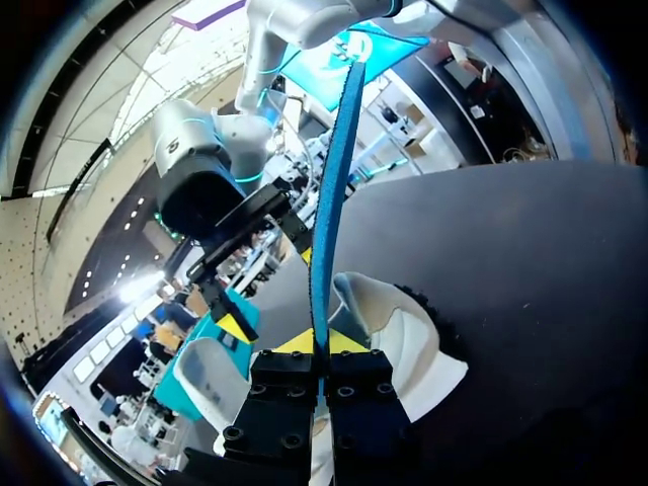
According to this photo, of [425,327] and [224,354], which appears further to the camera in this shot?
[224,354]

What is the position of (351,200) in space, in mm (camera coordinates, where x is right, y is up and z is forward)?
(128, 203, 901)

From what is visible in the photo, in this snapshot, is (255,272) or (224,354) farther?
(255,272)

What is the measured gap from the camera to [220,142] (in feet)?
0.733

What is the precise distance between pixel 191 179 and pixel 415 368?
20.6 cm

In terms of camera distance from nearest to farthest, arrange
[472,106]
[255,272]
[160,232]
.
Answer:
[472,106] < [255,272] < [160,232]

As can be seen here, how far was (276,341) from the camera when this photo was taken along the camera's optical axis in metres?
0.427

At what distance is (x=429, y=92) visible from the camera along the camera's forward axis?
48.10 inches

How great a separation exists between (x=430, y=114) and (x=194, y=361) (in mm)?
2010

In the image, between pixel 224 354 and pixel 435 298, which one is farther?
pixel 435 298

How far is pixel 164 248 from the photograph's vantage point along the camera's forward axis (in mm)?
5484

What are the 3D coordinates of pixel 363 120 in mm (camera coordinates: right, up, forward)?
(800, 2434, 3530)

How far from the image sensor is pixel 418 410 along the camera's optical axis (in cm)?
11.3

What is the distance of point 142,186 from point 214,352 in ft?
22.569

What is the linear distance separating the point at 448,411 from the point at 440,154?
1.983 metres

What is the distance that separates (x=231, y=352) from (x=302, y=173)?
7.704 ft

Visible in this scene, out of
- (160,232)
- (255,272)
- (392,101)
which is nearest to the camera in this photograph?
(255,272)

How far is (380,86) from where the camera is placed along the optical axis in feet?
8.232

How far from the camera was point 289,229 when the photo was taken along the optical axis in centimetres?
19.4

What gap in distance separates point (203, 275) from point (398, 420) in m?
0.208

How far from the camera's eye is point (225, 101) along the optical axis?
4.391 m

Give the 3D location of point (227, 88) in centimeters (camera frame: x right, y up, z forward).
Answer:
(-249.7, 420.3, 406.4)

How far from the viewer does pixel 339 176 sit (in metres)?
0.069
